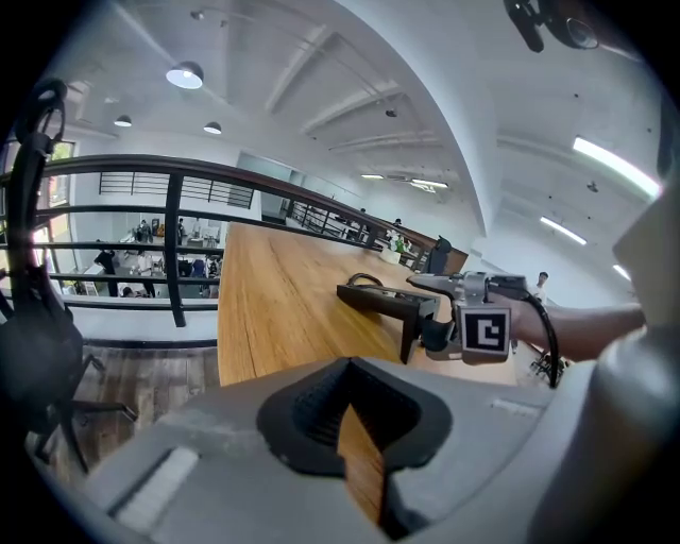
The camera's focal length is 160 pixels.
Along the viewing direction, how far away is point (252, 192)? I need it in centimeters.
The camera is 462.2 cm from point (252, 192).
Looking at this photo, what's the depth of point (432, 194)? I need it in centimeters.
Looks like 437.1 cm.
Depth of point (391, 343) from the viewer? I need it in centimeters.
Close to 27.1 cm.
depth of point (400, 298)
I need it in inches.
About 10.6 in from the camera.
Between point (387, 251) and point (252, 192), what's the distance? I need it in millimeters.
Somewhere around 5604 mm.
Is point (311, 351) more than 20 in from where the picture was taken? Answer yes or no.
no
